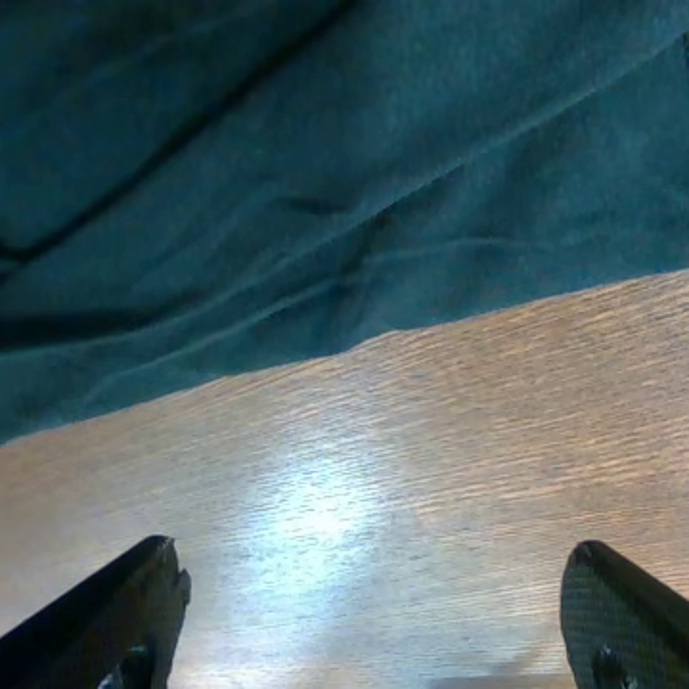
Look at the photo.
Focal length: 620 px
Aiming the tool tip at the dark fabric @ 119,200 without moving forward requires 9.7cm to the left and 2.3cm up.
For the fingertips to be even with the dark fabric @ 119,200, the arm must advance 16.5cm.
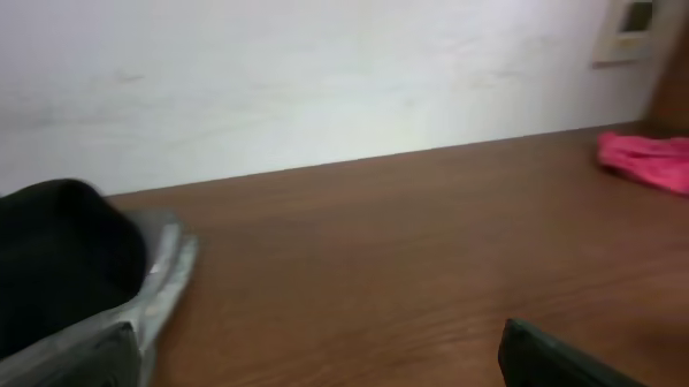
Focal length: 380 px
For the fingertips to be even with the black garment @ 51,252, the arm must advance 19.2cm.
